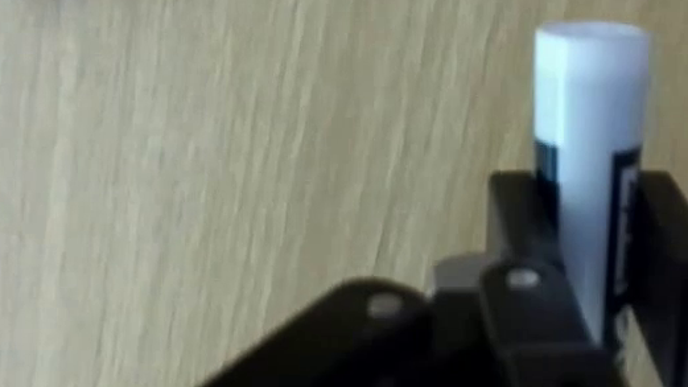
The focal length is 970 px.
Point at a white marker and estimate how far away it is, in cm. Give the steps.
Location: (590, 53)
Opposite edges: (542, 186), (635, 188)
Size in pixels = sqrt((635 - 542)^2 + (188 - 186)^2) = 93 px
Actual size: about 1.5 cm
Distance from the camera = focal length * actual size / size in pixels = 970 * 1.5 / 93 = 15.6 cm
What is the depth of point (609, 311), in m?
0.16
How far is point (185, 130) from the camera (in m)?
0.26
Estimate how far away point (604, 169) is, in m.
0.15
